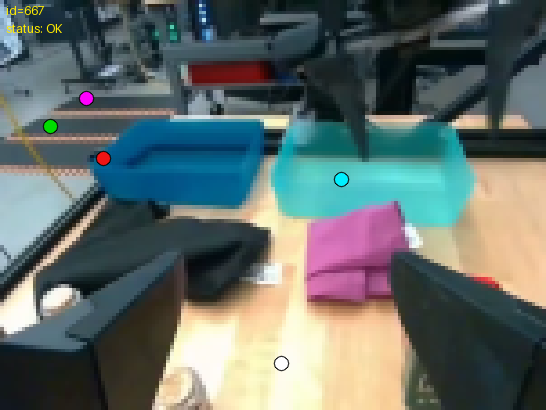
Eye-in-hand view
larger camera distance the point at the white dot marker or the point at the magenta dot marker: point at the magenta dot marker
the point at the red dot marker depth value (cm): 60.4
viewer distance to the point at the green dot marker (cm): 331.5
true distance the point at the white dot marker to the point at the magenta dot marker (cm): 430.4
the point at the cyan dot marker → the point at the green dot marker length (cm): 356.1
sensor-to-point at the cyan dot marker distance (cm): 59.8
